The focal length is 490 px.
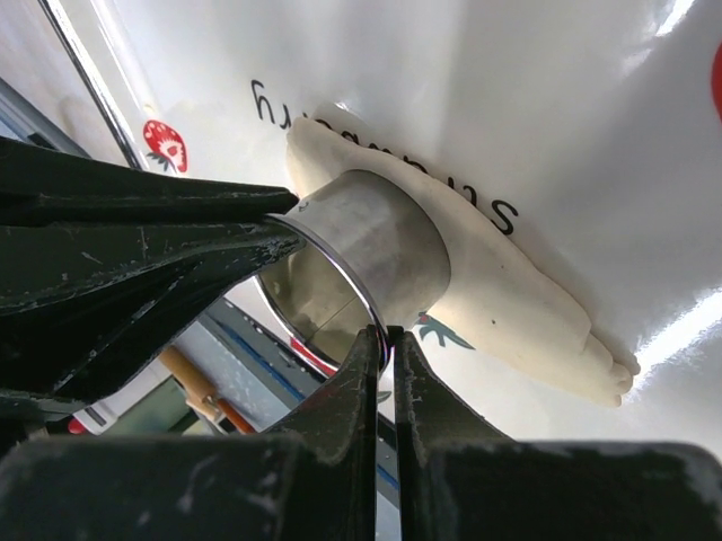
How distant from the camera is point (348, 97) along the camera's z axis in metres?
0.141

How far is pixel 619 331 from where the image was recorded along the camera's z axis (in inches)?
4.76

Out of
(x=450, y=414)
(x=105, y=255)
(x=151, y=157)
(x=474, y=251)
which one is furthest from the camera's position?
(x=151, y=157)

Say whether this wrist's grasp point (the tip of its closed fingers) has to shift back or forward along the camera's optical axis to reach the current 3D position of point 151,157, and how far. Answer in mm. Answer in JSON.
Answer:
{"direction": "forward", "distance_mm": 153}

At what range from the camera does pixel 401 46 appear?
0.116 meters

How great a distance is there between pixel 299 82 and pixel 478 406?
144 millimetres

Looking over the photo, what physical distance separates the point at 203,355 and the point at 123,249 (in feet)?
1.824

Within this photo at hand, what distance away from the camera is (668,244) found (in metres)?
0.097

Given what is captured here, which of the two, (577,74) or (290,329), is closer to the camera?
(577,74)

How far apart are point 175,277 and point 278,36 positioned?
0.251ft

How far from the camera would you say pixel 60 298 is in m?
0.101

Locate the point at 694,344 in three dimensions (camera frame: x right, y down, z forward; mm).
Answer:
(78, 17, 107)

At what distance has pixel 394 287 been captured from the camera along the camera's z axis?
0.447 feet

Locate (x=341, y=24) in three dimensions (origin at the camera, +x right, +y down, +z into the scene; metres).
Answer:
(-0.005, -0.063, 0.125)

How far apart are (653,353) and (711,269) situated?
0.032 metres

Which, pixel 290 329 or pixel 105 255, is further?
pixel 290 329

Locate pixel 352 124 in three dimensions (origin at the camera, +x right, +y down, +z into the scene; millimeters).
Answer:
(-2, -44, 148)

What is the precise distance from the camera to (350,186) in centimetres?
14.7

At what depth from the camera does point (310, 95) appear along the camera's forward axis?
15.4 centimetres

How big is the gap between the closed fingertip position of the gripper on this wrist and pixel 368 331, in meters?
0.013

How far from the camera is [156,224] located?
0.126 metres

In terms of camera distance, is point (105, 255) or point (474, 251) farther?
point (474, 251)

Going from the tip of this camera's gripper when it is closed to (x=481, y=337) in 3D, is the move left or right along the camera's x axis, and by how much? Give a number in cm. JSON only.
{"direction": "right", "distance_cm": 3.1}

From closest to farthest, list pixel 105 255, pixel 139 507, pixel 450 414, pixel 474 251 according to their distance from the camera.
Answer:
pixel 139 507, pixel 450 414, pixel 105 255, pixel 474 251

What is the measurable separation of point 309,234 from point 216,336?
0.394 m

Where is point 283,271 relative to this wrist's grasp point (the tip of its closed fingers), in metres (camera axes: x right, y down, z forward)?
(-0.035, -0.021, 0.019)

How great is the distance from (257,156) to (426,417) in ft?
0.495
